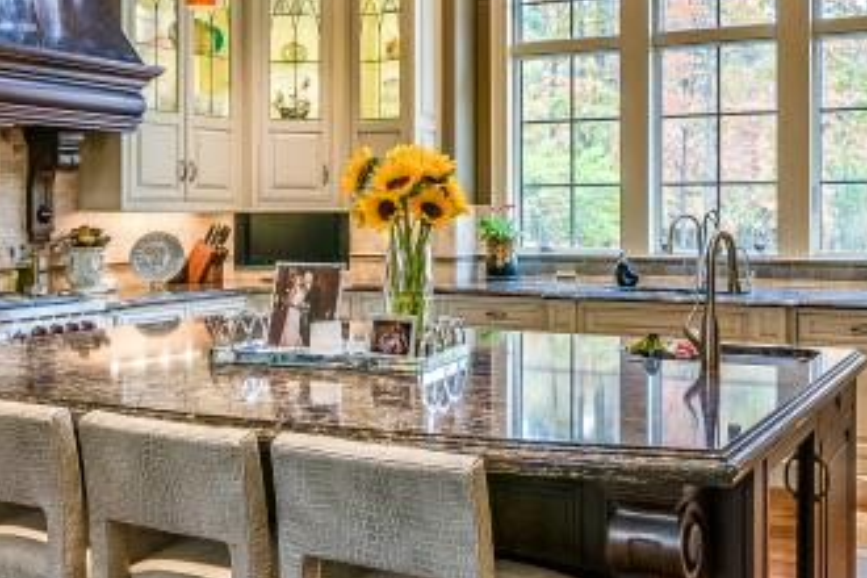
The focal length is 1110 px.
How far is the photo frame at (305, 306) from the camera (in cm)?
324.6
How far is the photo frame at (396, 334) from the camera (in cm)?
303.3
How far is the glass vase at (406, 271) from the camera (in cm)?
317.0
